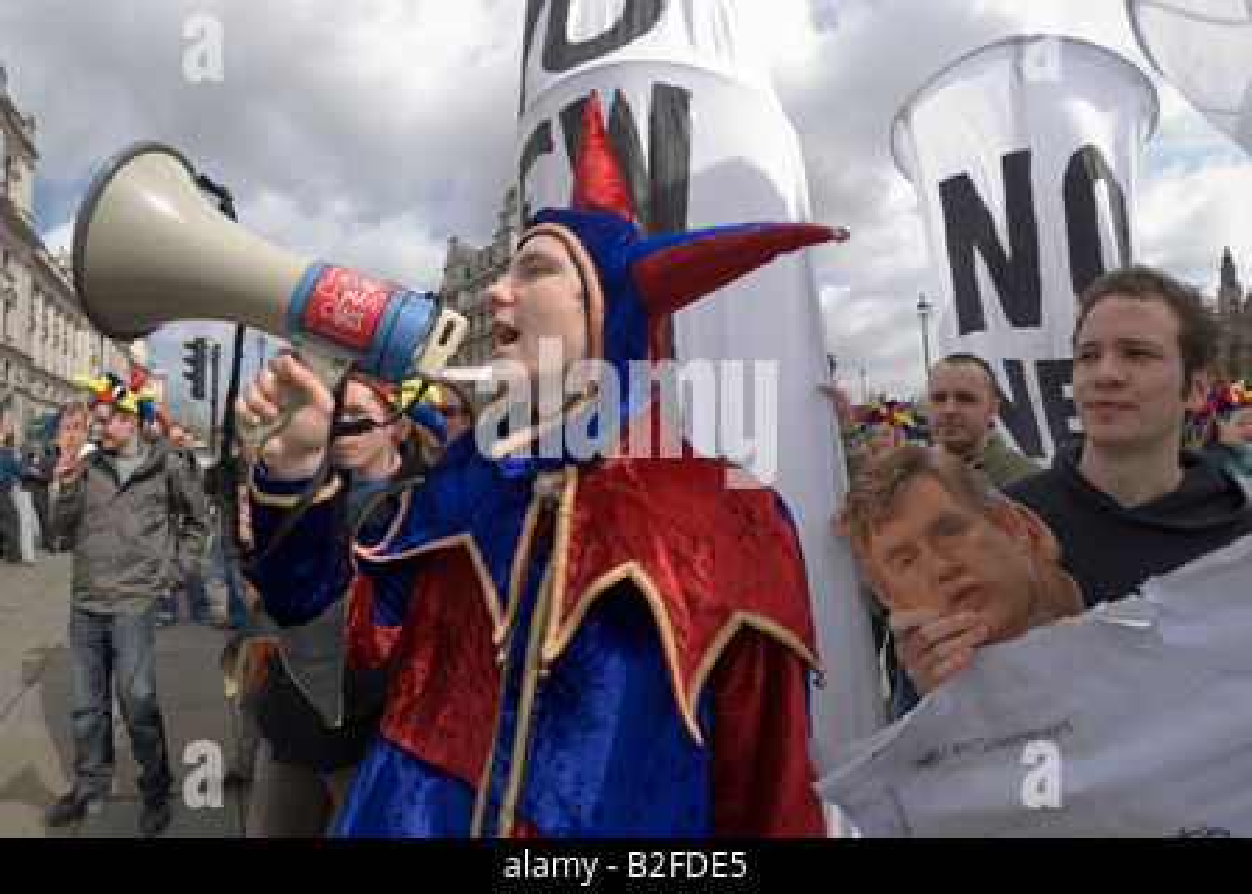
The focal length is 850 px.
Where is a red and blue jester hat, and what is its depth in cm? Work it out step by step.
Pixel: (638, 280)
Edges: (549, 453), (660, 236)
Apparent span = √((660 − 549)² + (453 − 236)²) = 244 px
Physical span ≈ 32.0 cm
Depth = focal length × physical span ÷ apparent span = 850 × 32.0 ÷ 244 = 111.5 cm
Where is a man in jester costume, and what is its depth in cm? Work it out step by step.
Pixel: (568, 571)
Edges: (574, 833), (591, 101)
Apparent span = √((591 − 574)² + (833 − 101)²) = 732 px
Physical span ≈ 90.9 cm
Depth = focal length × physical span ÷ apparent span = 850 × 90.9 ÷ 732 = 105.6 cm
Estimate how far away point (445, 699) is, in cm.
108.9
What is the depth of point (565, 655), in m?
1.011
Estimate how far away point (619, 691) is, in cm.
98.7
